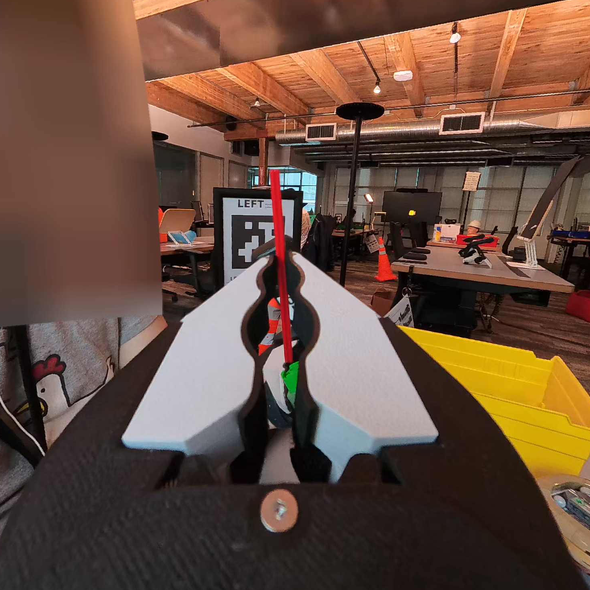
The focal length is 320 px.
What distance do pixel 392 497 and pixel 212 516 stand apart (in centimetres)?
2.8

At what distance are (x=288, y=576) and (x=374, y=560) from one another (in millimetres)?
12

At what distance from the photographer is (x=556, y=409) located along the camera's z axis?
496mm

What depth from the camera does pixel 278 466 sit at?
40.9 cm

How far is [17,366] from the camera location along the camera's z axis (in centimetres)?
30.3

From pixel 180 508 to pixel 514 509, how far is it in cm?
5.4

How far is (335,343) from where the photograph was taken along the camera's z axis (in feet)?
0.29

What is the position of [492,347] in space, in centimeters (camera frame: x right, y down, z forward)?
(34.5, 9.1, 58.5)

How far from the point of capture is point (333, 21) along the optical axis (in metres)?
2.93

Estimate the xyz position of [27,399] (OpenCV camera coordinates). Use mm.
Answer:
(-262, 101, 311)

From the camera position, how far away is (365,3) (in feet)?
8.84

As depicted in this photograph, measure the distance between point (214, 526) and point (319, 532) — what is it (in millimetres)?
16

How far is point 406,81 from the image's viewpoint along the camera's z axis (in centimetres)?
478.1

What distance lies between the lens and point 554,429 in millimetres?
393

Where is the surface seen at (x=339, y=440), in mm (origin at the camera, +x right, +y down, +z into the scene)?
(9, 31, 70)

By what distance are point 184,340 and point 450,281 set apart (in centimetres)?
172.4

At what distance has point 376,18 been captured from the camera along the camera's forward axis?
2.82 meters
